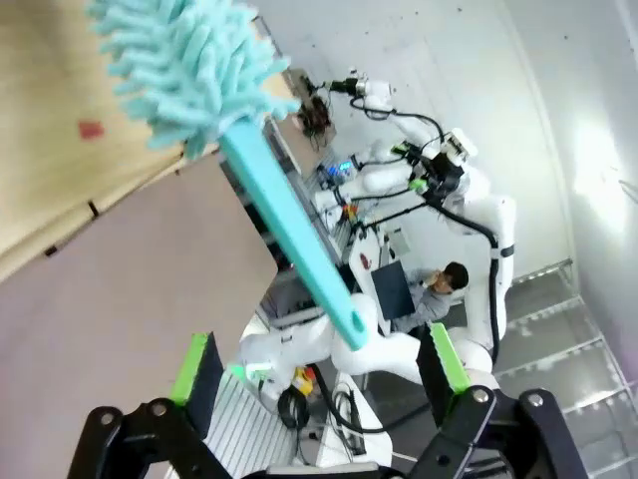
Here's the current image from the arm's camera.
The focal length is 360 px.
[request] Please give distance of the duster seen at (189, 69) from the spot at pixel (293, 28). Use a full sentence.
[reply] In the real scene, the duster seen at (189, 69) and the spot at pixel (293, 28) are separated by 3.45 meters, point to point.
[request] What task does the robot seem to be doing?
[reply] It seems to be handling a cleaning duster, perhaps to pick it up or put it down.
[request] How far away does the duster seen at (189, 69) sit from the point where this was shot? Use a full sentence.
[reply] In camera coordinates, the duster seen at (189, 69) has a depth of 0.17 meters.
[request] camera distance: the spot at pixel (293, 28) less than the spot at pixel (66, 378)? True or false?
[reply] False.
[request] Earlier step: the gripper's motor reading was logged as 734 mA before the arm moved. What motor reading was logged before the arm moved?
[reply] 734 mA
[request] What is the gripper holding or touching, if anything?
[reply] Nothing that can be clearly seen
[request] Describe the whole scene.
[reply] The view is tilted and looks into a room with pale walls, where several white robot arms with black cables stand near some equipment. A wooden surface is at the upper left, and a person with dark hair sits near a dark screen in the background. A fluffy light-blue item with a long handle is in the foreground, above two dark gripper fingers with green pads.
